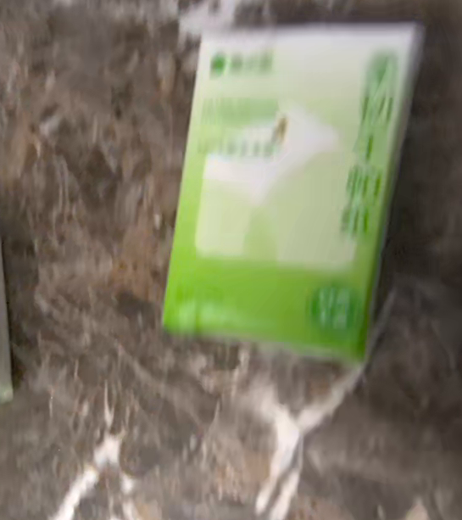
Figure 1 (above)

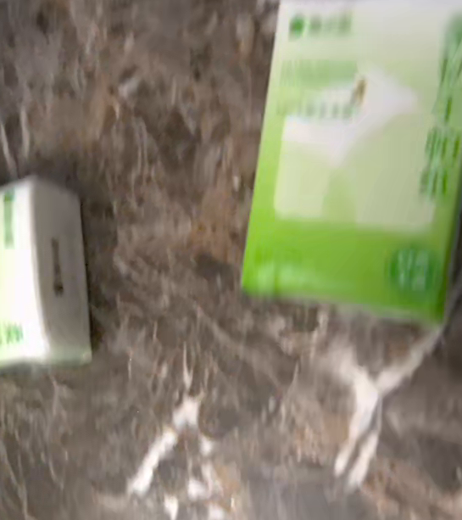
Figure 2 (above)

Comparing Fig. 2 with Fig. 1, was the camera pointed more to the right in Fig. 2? no
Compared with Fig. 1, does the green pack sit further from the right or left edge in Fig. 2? left
